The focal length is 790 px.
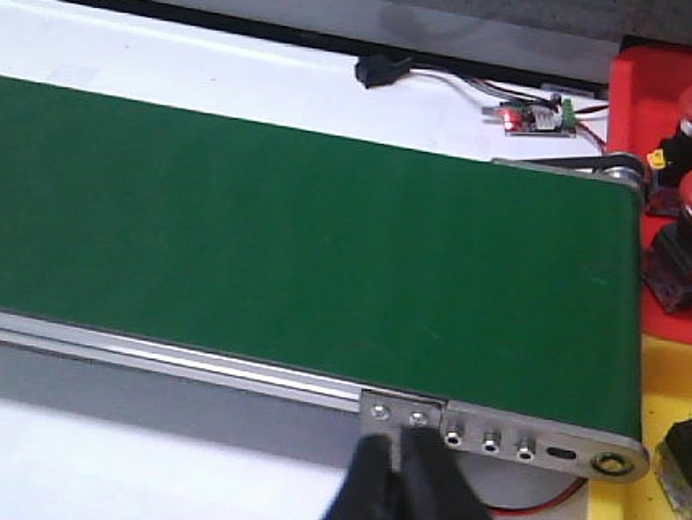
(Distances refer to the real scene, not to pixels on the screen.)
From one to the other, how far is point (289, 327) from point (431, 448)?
0.23 metres

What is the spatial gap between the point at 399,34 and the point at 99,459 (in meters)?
0.37

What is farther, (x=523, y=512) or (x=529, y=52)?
(x=529, y=52)

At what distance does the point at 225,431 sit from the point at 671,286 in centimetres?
24.0

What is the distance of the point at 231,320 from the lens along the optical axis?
0.33 m

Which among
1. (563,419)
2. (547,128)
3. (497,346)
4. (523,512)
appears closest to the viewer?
(563,419)

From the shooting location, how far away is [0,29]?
2.008 feet

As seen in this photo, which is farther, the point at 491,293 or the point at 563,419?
the point at 491,293

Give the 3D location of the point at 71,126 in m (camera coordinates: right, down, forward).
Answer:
(-0.140, -0.068, 0.419)

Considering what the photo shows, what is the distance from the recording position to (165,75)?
1.887ft

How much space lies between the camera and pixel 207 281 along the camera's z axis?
34.9cm

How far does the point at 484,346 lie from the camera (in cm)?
32.6

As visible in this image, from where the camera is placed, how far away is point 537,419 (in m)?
0.30

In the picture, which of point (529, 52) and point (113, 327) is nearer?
point (113, 327)

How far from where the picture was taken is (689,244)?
0.40 metres

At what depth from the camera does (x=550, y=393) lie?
0.31m

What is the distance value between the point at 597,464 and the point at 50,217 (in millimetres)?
263

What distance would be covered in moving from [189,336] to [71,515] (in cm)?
9.9

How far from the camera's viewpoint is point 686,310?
0.42m

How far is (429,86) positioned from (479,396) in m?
0.32

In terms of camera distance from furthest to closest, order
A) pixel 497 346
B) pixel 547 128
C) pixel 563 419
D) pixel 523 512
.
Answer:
1. pixel 547 128
2. pixel 523 512
3. pixel 497 346
4. pixel 563 419

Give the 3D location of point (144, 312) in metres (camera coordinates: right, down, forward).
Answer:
(-0.084, 0.022, 0.337)

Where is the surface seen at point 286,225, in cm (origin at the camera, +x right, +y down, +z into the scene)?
(-2.8, -1.6, 37.3)
